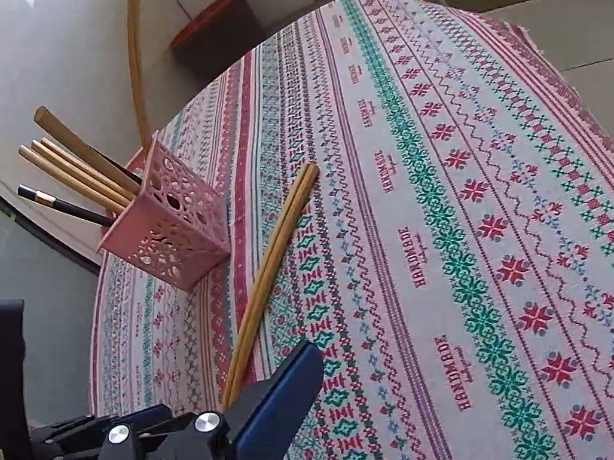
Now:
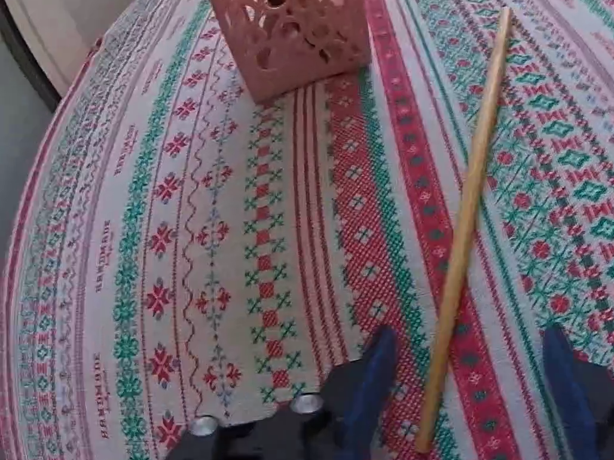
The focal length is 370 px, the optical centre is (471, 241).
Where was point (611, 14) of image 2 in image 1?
[407, 111]
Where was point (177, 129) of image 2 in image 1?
[157, 309]
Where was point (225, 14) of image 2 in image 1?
[137, 264]
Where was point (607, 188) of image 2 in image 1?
[334, 334]
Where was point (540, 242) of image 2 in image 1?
hidden
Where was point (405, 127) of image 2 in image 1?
[240, 305]
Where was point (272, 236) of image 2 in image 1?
[195, 377]
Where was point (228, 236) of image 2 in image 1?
[181, 377]
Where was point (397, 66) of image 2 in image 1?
[242, 252]
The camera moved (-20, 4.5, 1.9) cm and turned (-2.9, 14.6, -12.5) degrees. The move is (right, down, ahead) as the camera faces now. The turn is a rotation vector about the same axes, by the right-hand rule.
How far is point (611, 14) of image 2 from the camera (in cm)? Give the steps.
In image 1: (407, 111)
Lens distortion: too large to triangulate
Depth by eye ≈ 23.0 cm
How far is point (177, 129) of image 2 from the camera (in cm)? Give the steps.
In image 1: (157, 309)
Lens distortion: too large to triangulate
Depth by eye ≈ 15.4 cm
